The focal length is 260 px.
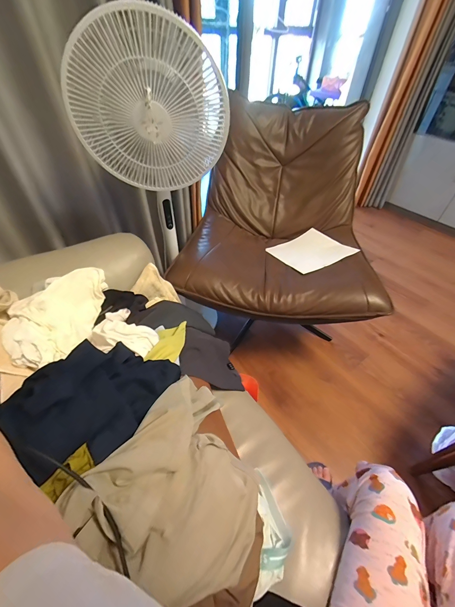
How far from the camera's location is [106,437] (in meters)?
0.39

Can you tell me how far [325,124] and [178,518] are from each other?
1435 millimetres

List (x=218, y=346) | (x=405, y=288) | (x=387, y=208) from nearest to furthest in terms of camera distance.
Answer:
1. (x=218, y=346)
2. (x=405, y=288)
3. (x=387, y=208)

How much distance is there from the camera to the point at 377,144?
2118mm

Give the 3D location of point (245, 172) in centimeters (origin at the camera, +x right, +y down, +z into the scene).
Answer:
(8.3, -60.1, 119.4)

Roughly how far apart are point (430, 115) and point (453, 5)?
0.54 meters

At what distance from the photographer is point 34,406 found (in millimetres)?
364

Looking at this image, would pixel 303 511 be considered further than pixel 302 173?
No

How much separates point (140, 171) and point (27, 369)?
53.5 cm

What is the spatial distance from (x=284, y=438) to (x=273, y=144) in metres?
1.20

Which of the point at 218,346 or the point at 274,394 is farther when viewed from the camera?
the point at 274,394

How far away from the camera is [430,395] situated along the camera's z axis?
1.10m

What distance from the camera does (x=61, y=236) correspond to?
3.201 feet

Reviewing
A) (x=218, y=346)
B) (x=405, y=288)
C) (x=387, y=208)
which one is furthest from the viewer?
(x=387, y=208)

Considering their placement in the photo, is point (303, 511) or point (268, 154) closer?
point (303, 511)

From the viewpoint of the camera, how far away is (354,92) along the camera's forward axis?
2.05 metres

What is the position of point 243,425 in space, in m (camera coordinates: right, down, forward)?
(0.036, 0.277, 0.593)

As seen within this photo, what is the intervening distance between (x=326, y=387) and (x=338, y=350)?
23.3 centimetres

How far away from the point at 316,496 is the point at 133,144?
2.877 ft

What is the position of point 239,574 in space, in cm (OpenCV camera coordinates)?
(1.7, 38.7, 37.3)

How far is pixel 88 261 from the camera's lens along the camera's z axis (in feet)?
2.26

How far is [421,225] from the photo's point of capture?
7.113 feet

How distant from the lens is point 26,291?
0.61m
